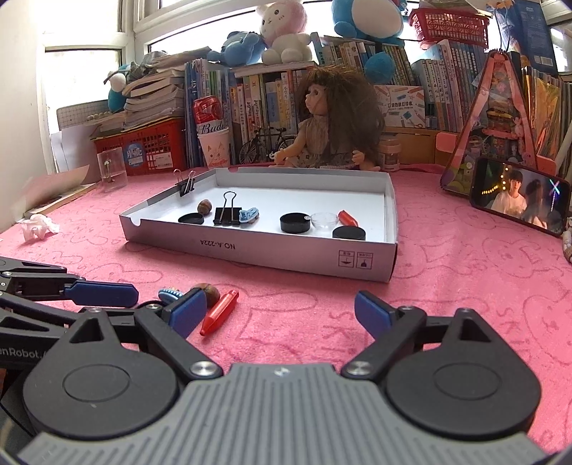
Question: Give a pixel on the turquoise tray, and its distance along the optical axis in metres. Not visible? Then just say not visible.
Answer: not visible

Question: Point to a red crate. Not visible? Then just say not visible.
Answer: (x=146, y=150)

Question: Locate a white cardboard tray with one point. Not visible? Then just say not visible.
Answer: (x=260, y=252)

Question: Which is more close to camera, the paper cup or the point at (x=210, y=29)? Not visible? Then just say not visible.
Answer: The paper cup

